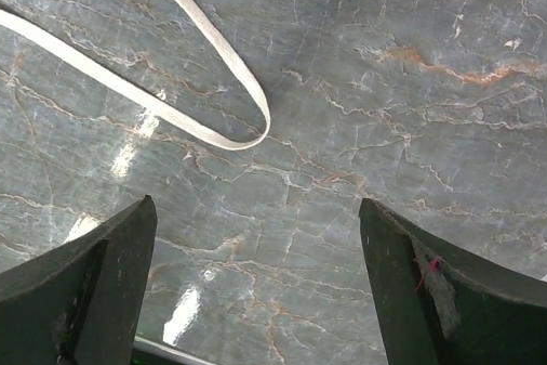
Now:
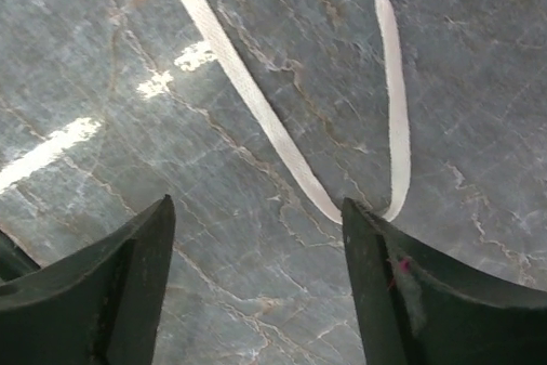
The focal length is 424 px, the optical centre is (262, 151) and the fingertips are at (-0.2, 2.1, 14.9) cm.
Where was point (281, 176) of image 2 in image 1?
[181, 137]
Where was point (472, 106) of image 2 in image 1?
[272, 23]
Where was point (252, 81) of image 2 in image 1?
[122, 80]
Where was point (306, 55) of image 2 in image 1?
[146, 44]
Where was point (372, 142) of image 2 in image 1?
[225, 81]
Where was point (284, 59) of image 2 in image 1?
[134, 54]
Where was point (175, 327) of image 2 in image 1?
[180, 301]
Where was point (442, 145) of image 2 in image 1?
[272, 59]
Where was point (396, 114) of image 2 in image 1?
[225, 54]
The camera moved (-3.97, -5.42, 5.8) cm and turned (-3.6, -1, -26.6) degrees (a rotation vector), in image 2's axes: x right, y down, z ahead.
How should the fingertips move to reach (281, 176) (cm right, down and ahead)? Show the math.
Match in image 1: (181, 137)
Lens distortion: small
With the camera's turn undone = (181, 137) rotated by (3.6, 1, 26.6) degrees = (209, 78)
Shift in y = 78 - 176 = -98 px
Pixels from centre = 78 - 151 = -73 px
Depth = (focal length * move down - pixels from centre * move ahead) / shift = (424 * (-5.42) - (-73) * 5.8) / (-98) = (-2298.08 - (-423.4)) / (-98) = -1874.68 / (-98) = 19.1 cm
Right of the camera = (x - centre x) * depth / focal length = (281 - 262) * 19.1 / 424 = 0.9 cm
Down from the camera = (y - centre y) * depth / focal length = (176 - 151) * 19.1 / 424 = 1.1 cm
Offset = (right, down, depth) - fingertips = (0.9, 1.1, 19.1) - (-0.2, 2.1, 14.9) = (1.1, -1.0, 4.2) cm
Between the fingers? no
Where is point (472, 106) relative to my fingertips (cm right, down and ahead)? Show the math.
Match in image 1: (272, 23)
Lens distortion: small
With the camera's turn undone = (272, 23) rotated by (3.6, 1, 26.6) degrees = (343, 14)
Shift in x = 343 - 472 = -129 px
Pixels from centre = 343 - 262 = 81 px
Depth = (focal length * move right - pixels from centre * move ahead) / shift = (424 * (-3.97) - 81 * 5.8) / (-129) = (-1683.28 - 469.8) / (-129) = -2153.08 / (-129) = 16.7 cm
Right of the camera = (x - centre x) * depth / focal length = (472 - 262) * 16.7 / 424 = 8.3 cm
Down from the camera = (y - centre y) * depth / focal length = (106 - 151) * 16.7 / 424 = -1.8 cm
Offset = (right, down, depth) - fingertips = (8.3, -1.8, 16.7) - (-0.2, 2.1, 14.9) = (8.5, -3.9, 1.8) cm
Between the fingers? no
